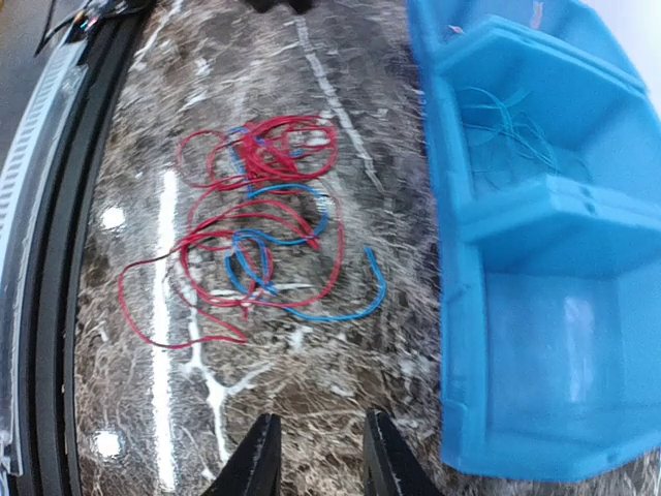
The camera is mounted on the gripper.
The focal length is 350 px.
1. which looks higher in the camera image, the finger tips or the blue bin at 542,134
The blue bin at 542,134
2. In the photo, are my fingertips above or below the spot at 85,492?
Above
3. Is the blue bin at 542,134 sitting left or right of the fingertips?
Right
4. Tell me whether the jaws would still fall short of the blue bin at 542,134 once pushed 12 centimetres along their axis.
Yep
